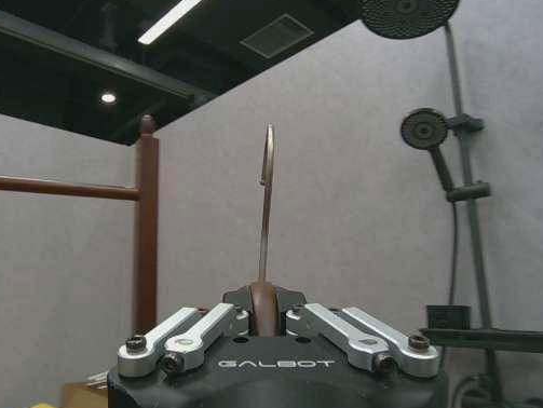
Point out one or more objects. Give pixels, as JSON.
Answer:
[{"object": "hook", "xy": [267, 201]}]

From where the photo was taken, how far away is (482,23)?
1082 millimetres

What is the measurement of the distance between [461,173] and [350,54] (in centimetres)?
58.7

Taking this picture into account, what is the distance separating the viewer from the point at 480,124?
105.2cm

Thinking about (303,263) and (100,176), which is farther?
(100,176)

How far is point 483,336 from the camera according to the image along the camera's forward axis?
906 millimetres

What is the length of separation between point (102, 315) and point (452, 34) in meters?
2.285

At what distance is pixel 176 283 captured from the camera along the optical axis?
1844mm

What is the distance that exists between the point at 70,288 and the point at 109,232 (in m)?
0.415

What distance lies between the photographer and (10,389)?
1830 mm

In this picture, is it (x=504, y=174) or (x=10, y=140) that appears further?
(x=10, y=140)

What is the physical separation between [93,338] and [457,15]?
93.75 inches

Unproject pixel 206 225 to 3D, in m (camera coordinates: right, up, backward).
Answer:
(-0.301, -0.095, -1.734)

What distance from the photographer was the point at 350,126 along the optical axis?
131.3 centimetres

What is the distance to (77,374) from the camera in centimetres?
209.7

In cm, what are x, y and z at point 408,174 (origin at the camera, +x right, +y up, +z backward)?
(41.6, 9.3, -116.8)

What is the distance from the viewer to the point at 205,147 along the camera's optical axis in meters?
1.792

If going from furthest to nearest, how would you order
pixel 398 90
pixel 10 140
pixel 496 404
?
pixel 10 140 > pixel 398 90 > pixel 496 404
